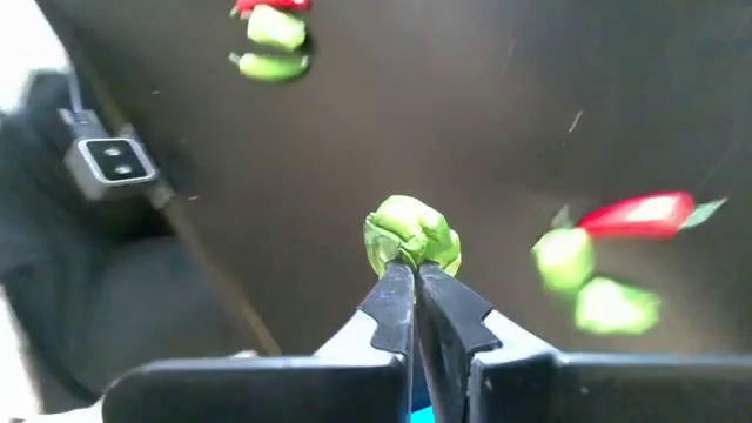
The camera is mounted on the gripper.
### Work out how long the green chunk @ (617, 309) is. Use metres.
approx. 0.049 metres

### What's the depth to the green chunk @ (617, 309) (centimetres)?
approx. 22.6 centimetres

